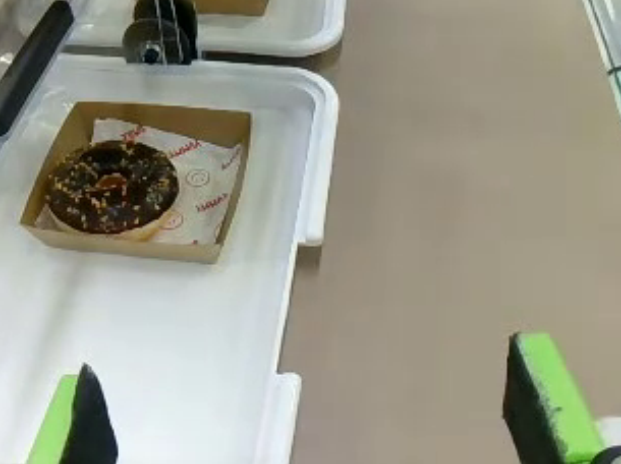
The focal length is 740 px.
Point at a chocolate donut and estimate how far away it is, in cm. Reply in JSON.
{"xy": [115, 188], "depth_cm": 51.1}
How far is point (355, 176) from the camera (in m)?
0.550
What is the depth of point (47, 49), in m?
0.346
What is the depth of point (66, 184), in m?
0.512
